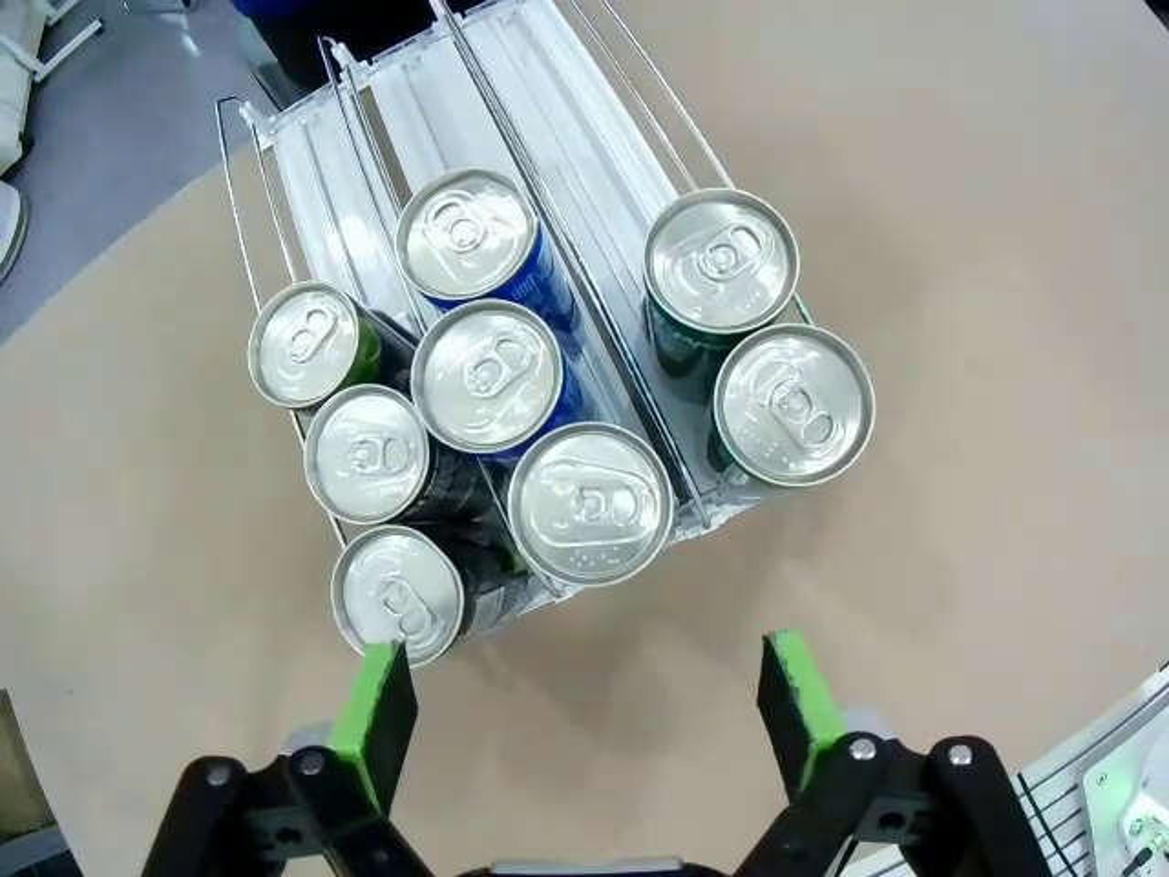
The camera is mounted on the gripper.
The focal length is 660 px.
Question: To drag the blue-and-white can at (494,379) away from the green can at (720,265), should I pull it rightward in the picture?
Answer: no

Question: If the blue-and-white can at (494,379) slides right in the image, does the sideways gap between it and the green can at (720,265) get smaller?
Answer: yes

